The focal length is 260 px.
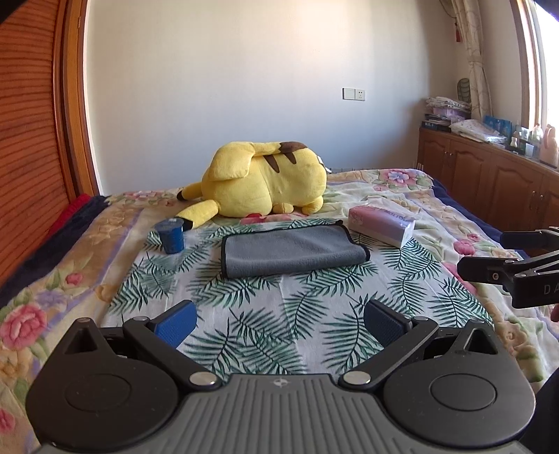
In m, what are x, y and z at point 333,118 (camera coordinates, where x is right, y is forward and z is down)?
(0.345, 1.593, -0.837)

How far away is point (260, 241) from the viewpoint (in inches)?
22.58

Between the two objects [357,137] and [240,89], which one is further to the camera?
[357,137]

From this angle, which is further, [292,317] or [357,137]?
[357,137]

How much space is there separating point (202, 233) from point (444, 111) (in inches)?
69.38

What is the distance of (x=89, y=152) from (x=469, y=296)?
2103mm

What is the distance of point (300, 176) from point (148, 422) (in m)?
0.738

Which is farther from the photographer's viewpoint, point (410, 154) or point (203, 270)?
point (410, 154)

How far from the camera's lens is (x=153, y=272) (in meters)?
0.483

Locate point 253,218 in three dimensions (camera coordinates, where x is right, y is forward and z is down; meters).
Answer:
(-0.081, 0.726, -0.067)

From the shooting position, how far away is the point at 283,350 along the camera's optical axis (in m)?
0.324

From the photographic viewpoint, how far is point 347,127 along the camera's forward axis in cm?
163.4

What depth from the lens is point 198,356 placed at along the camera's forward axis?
1.025 ft

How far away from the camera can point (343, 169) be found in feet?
5.833

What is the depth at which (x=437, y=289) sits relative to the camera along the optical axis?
16.56 inches

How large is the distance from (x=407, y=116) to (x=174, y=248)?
1.856m

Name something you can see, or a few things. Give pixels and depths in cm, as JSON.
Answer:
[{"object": "small blue cup", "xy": [170, 235], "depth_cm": 52.1}, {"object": "grey towel", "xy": [291, 249], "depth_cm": 53.8}, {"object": "big yellow plush toy", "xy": [265, 181], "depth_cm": 73.3}, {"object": "pink tissue pack", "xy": [382, 225], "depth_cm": 56.4}]

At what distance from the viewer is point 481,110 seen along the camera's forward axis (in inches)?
47.02
